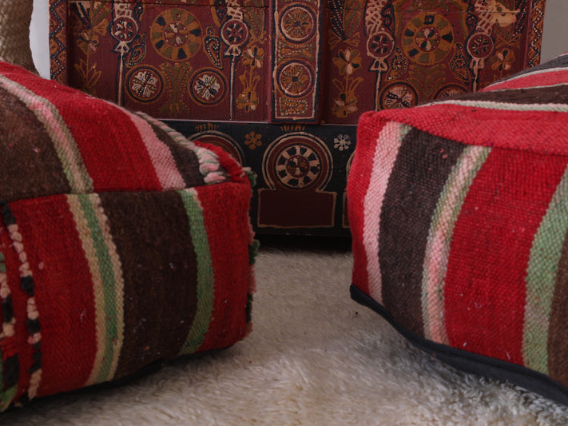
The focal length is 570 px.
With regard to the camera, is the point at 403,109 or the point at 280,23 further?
the point at 280,23

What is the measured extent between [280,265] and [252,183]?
0.43m

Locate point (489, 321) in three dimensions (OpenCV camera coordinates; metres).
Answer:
(0.20, 0.11, 0.55)

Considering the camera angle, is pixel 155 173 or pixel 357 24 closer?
pixel 155 173

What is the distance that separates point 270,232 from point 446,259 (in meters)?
0.64

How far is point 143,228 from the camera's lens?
0.55 metres

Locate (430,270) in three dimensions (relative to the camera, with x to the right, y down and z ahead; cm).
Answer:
(15, 6, 58)

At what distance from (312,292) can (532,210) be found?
477mm

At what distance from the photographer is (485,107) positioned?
62 centimetres

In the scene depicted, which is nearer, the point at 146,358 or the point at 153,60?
the point at 146,358

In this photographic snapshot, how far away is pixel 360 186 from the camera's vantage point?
26.2 inches

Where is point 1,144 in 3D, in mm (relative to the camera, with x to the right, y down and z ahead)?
(-249, -60, 501)

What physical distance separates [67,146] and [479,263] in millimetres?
408

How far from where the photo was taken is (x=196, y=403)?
583mm

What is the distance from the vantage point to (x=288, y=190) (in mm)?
1157

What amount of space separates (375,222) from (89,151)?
0.31 metres

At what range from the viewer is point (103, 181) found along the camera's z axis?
0.54m

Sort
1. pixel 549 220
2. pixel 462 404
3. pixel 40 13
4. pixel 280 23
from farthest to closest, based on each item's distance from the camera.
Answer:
pixel 40 13, pixel 280 23, pixel 462 404, pixel 549 220

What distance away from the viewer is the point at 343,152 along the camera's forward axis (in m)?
1.14

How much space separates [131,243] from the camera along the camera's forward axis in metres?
0.54

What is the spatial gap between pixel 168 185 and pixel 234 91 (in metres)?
0.59

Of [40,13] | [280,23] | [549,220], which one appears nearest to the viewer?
[549,220]

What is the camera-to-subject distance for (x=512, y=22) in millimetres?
1110
